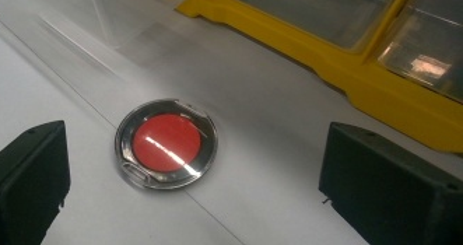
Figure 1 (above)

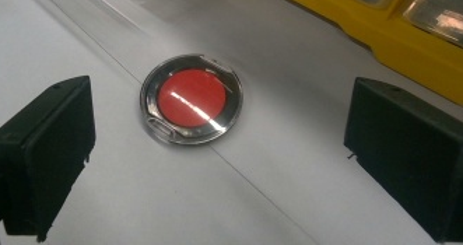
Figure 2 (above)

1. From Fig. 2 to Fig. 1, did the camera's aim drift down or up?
Up
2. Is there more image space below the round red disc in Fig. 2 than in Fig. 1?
Yes
